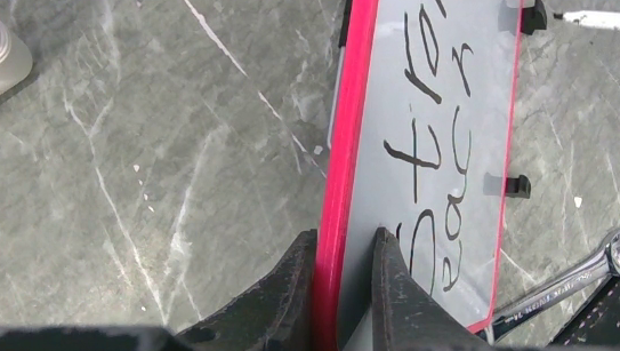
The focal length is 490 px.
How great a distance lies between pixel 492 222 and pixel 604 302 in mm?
197

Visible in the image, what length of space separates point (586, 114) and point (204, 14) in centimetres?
34.4

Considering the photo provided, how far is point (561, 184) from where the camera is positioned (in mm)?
420

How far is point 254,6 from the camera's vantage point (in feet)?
1.244

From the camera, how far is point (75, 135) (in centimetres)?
34.7

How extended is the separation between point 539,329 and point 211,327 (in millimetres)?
401

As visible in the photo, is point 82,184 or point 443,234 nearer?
point 443,234

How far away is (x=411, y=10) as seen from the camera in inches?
6.15

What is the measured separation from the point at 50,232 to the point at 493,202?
0.290 meters

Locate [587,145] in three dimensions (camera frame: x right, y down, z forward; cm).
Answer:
(25.8, -2.8, 43.0)

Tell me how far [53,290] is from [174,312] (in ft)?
0.249

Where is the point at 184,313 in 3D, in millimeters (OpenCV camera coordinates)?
(-85, 96, 351)

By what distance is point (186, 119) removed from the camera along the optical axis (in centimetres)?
36.2

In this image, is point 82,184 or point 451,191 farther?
point 82,184

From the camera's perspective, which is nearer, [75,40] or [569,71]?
[75,40]

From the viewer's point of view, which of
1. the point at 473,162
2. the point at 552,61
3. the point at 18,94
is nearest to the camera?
the point at 473,162

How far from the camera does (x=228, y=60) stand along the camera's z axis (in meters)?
0.372

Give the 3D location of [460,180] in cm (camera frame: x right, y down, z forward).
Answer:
(7.3, 0.2, 23.2)

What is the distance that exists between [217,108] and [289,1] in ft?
0.330

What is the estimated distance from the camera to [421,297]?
0.300 feet

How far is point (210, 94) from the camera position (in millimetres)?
367

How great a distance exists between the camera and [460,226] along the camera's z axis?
0.782 feet

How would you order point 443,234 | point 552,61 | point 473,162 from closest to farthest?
point 443,234 → point 473,162 → point 552,61
